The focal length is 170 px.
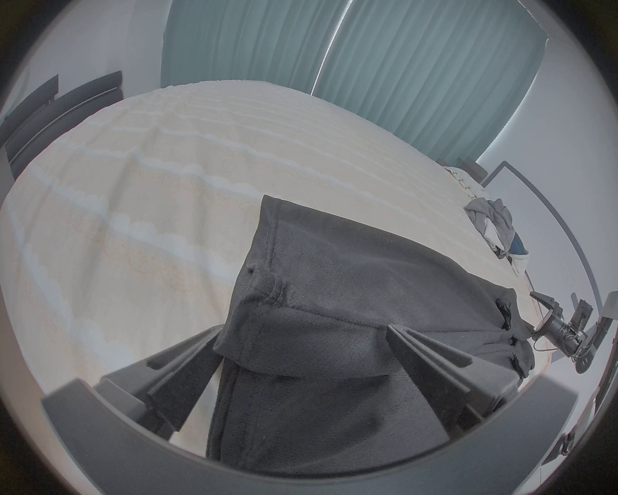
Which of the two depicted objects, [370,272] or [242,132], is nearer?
[370,272]

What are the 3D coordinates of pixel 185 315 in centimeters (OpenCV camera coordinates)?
(-6.8, 3.7, 7.6)

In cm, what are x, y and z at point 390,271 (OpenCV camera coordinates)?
(6.7, 1.9, 12.7)

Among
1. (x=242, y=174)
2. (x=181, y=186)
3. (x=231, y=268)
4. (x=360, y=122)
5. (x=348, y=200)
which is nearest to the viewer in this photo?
(x=231, y=268)

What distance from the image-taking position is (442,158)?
1.27 m

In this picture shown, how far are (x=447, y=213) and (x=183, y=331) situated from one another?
0.51 meters

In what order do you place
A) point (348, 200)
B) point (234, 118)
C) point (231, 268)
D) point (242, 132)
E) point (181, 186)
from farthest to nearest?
1. point (234, 118)
2. point (242, 132)
3. point (348, 200)
4. point (181, 186)
5. point (231, 268)

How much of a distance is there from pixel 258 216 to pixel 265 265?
0.05m

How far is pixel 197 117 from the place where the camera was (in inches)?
8.03

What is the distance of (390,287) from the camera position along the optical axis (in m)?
0.12

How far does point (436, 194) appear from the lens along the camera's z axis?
0.39 metres

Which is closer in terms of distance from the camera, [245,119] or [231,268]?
[231,268]

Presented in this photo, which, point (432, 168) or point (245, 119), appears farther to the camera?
point (432, 168)

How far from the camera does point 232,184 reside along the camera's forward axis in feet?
0.47

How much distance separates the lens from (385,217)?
19.9cm

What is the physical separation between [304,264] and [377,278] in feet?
0.18

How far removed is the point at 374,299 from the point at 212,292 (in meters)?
0.11

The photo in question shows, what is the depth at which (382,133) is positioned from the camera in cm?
72.5

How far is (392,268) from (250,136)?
25.3cm

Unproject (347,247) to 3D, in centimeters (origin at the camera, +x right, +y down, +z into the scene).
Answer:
(3.1, 0.0, 13.2)

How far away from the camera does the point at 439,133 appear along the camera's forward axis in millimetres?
1083

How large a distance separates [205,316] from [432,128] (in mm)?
1876

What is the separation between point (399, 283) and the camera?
0.12 metres
